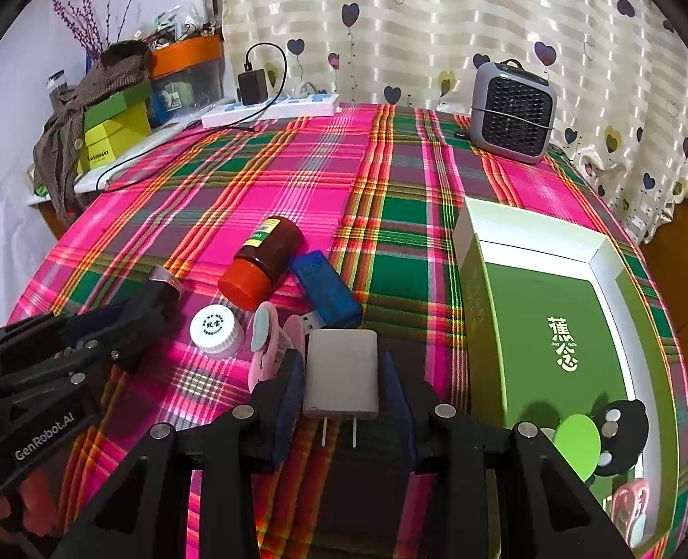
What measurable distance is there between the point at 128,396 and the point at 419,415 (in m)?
0.16

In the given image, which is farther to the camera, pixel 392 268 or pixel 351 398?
pixel 392 268

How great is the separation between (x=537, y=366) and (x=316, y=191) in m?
0.22

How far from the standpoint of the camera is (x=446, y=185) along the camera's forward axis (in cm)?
25.4

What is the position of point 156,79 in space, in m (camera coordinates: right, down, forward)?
(-0.467, -0.508, 0.453)

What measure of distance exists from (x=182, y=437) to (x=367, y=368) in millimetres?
74

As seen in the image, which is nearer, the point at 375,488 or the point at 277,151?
the point at 375,488

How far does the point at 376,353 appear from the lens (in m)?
0.11

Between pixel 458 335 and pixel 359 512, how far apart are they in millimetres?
107

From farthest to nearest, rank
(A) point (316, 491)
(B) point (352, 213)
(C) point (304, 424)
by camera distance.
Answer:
(B) point (352, 213), (C) point (304, 424), (A) point (316, 491)

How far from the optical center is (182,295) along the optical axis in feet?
0.56

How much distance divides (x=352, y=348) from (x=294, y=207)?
155 millimetres

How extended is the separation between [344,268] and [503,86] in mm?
315

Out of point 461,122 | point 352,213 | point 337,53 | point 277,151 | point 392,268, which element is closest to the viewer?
point 392,268

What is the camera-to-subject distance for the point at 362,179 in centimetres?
25.8

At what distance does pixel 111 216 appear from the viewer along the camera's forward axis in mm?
253

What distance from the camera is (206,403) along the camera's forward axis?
12.4cm

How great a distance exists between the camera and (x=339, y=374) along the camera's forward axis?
0.357 feet

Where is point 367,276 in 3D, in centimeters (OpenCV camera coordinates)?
(1.5, -0.2, 17.8)

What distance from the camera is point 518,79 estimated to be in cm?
23.1

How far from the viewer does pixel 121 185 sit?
0.31 metres

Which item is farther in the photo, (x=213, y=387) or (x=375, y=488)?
(x=213, y=387)

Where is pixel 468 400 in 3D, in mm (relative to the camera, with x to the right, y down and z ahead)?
(63, 61, 123)
